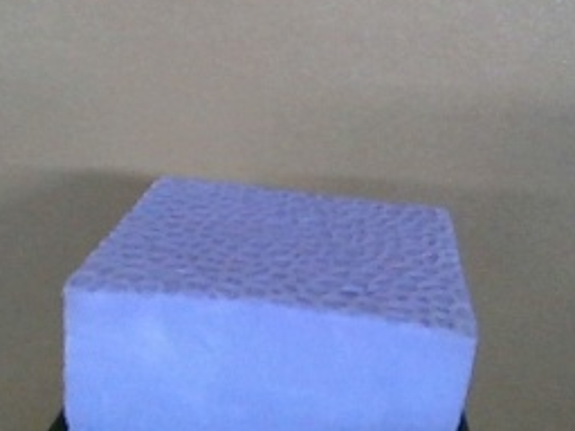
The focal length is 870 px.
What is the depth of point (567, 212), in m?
0.249
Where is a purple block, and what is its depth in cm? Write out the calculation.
Pixel: (252, 324)
Edge pixels: (65, 318), (474, 327)
Apparent span = √((474 − 65)² + (327 − 318)²) = 409 px
Physical span ≈ 5.7 cm
Distance from the camera = focal length × physical span / apparent span = 870 × 5.7 / 409 = 12.1 cm
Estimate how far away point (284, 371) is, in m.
0.121
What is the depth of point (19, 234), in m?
0.227
